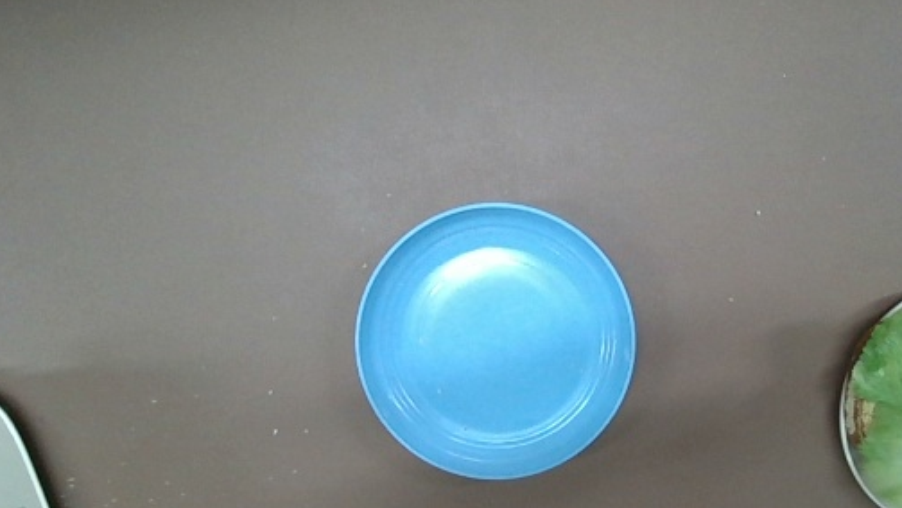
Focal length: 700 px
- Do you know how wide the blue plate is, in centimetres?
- The estimated width of the blue plate is 19.8 centimeters.
